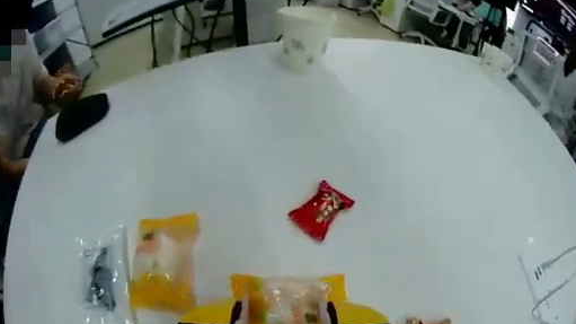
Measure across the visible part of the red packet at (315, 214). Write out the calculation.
Real size ≈ 4.0 cm
Edge pixels: (302, 230), (337, 190)
Size in the image = √((337 − 302)² + (230 − 190)²) = 53 px
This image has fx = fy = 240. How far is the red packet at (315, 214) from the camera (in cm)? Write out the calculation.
Distance = focal length × real size ÷ size in the image = 240 × 4.0 ÷ 53 = 18.1 cm
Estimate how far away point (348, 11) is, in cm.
311.2
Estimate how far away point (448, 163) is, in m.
0.215
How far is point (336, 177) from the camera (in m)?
0.198
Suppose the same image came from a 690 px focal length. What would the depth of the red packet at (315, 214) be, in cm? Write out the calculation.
Distance = focal length × real size ÷ size in the image = 690 × 4.0 ÷ 53 = 52.1 cm
